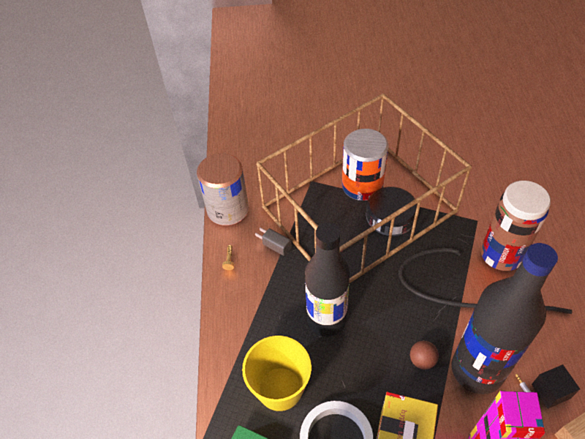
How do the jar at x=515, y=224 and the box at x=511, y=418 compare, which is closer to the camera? The box.
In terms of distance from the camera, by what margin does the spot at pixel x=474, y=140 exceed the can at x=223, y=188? 178 mm.
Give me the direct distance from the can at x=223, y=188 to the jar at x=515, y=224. 440 mm.
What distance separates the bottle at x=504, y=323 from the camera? 658 mm.
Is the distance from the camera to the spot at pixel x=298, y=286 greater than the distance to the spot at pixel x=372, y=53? No.
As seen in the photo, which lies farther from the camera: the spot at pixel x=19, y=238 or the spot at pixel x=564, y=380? The spot at pixel x=19, y=238.
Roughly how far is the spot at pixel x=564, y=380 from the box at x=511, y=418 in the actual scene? 209 mm.
